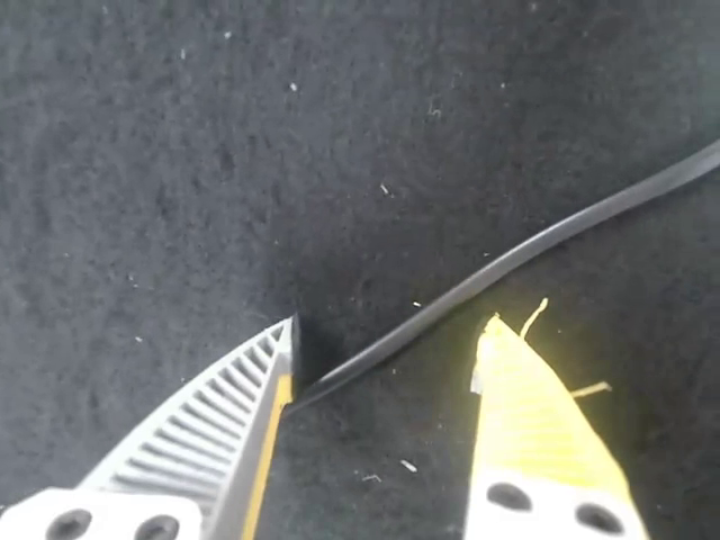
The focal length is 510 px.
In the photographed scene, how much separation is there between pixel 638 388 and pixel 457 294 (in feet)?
0.167

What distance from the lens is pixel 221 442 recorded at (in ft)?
0.282

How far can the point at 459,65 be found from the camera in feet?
0.383

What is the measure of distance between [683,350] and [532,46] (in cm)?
8.1

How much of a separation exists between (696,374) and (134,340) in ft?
0.450

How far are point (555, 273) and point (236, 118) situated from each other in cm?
8.3

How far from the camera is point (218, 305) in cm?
12.2

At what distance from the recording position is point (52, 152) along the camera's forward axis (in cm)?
11.7

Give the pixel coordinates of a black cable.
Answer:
[540,242]

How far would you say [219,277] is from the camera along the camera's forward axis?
0.397 feet

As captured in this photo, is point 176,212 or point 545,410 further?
point 176,212

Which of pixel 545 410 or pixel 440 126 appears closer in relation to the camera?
pixel 545 410

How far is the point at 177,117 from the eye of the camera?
0.383 feet

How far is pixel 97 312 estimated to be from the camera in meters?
0.121

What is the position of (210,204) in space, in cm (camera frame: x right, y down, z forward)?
(-3.2, -1.4, 11.9)

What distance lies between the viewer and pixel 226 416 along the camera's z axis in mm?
91

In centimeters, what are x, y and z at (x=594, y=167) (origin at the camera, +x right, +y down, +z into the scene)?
(5.8, -2.2, 12.0)
